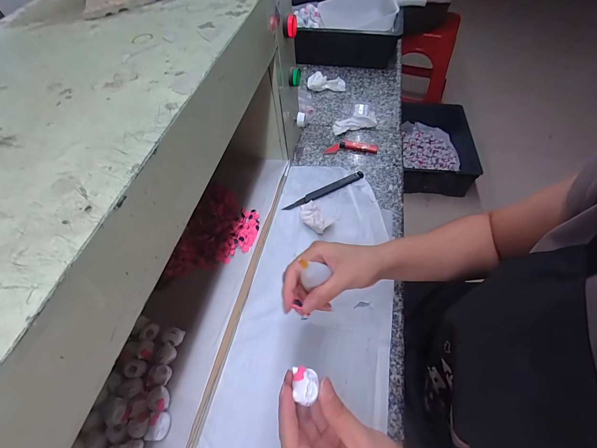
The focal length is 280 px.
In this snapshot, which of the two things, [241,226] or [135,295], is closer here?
[135,295]

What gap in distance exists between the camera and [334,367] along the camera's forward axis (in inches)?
14.45

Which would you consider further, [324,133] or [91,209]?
[324,133]

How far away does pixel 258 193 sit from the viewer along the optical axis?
50.6 centimetres

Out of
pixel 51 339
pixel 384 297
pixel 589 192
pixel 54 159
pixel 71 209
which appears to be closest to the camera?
pixel 51 339

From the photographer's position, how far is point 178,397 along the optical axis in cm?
33.2

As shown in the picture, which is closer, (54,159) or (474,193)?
(54,159)

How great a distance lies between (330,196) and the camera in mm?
516

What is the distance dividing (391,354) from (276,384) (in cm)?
15.3

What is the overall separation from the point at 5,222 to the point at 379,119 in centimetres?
67.7

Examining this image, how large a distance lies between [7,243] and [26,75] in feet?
0.618

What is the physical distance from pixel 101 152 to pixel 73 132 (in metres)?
0.036

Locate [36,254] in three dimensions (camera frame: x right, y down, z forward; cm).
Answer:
(-13.0, 1.5, 13.9)

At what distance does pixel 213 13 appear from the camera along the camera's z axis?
0.961 feet

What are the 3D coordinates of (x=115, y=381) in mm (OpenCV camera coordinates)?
(-219, 188, 334)

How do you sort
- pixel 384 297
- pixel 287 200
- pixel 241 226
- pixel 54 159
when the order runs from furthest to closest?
pixel 287 200, pixel 241 226, pixel 384 297, pixel 54 159

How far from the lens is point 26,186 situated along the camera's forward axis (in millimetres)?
164

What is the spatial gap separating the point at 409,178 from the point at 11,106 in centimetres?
156.8

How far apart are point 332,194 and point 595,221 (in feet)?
1.148

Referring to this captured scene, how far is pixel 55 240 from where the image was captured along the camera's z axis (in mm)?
143

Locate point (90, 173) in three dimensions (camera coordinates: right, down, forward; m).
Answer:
(-0.126, -0.031, 0.169)

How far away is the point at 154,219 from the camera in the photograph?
189 millimetres

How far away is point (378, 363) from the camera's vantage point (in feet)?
1.181
